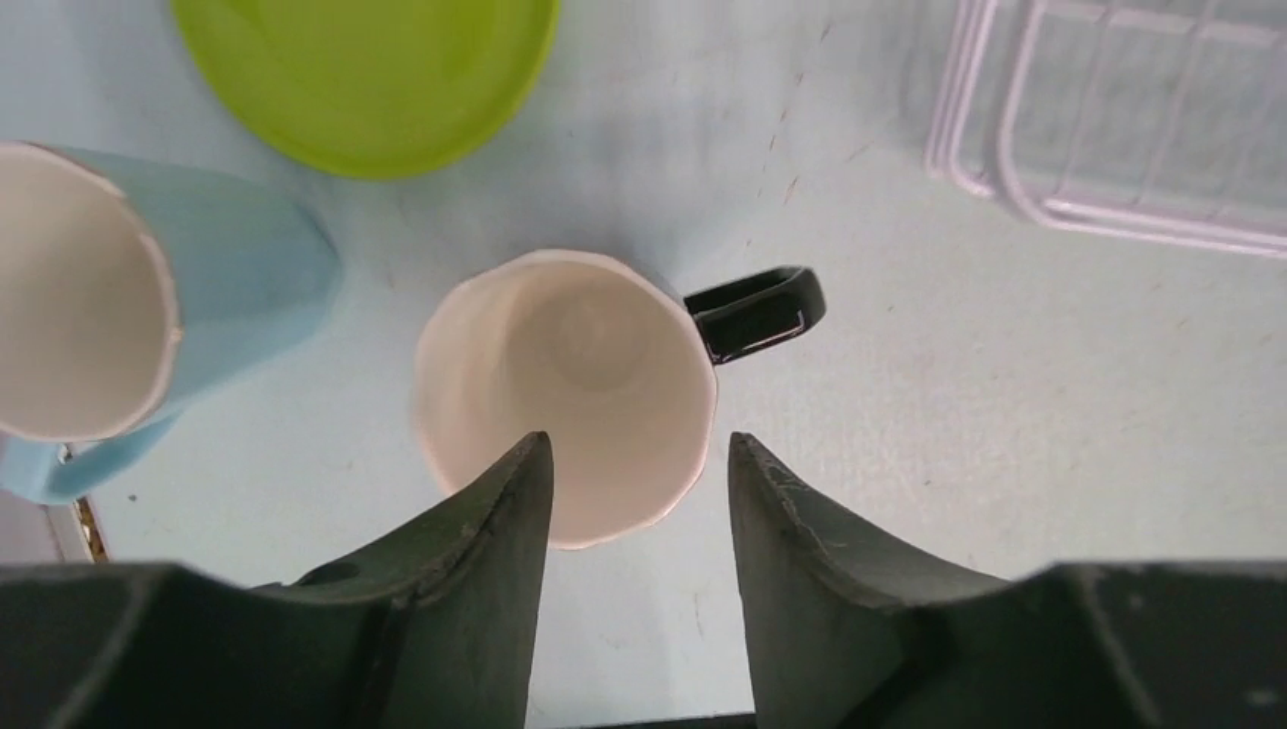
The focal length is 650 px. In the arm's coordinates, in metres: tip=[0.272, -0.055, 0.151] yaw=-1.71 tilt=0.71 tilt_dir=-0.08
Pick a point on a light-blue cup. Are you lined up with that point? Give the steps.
Light-blue cup: at (172, 266)
Where the gripper would land, going straight down: (658, 356)
Error right in the picture ≈ -0.128 m
Error up in the picture ≈ 0.041 m
Picture right, in the arm's axes = (cos(yaw), sin(yaw)) = (cos(-1.71), sin(-1.71)) = (-0.139, -0.990)
Picture up, in the arm's axes = (-sin(yaw), cos(yaw)) = (0.990, -0.139)
Move = error right × picture right + error up × picture up = -0.128 × (-0.139, -0.990) + 0.041 × (0.990, -0.139) = (0.058, 0.121) m
Target = tip + move = (0.272, -0.055) + (0.058, 0.121) = (0.330, 0.066) m
Length of the move = √(0.058² + 0.121²) = 0.134 m
Lined up (within 0.02 m)? 0.134 ≥ 0.02, so no
